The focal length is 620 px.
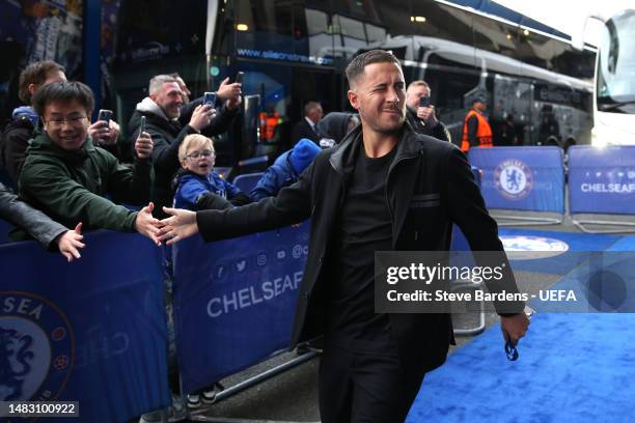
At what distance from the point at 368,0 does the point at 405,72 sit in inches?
58.6

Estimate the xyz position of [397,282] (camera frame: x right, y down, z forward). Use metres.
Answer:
(0.28, 0.25, 2.14)

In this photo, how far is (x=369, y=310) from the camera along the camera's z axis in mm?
2201

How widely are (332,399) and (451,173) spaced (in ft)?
3.06

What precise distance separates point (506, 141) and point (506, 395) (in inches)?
483

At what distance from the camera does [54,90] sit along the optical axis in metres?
2.84

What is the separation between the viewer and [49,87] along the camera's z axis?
2.84 m

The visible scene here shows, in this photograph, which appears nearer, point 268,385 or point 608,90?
point 268,385

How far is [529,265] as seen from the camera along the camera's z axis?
7090mm

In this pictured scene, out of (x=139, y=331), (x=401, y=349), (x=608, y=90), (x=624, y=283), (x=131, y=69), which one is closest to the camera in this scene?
(x=401, y=349)

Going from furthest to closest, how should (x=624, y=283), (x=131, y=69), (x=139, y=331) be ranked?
(x=131, y=69) > (x=624, y=283) > (x=139, y=331)

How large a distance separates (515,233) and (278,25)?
187 inches

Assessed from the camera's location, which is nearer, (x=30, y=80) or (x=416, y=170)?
(x=416, y=170)

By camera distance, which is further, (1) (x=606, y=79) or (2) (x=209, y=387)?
(1) (x=606, y=79)

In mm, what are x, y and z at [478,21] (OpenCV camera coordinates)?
(3561, -4202, 13602)

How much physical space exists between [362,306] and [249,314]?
1697 millimetres

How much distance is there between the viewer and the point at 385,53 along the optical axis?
7.46 ft

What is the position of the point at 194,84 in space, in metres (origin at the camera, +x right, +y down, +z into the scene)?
(-1.62, -1.67, 8.10)

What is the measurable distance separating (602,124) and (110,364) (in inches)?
439

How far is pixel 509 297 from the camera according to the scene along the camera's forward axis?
226cm

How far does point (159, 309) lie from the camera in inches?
130

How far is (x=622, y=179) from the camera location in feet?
30.3

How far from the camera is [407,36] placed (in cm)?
1150
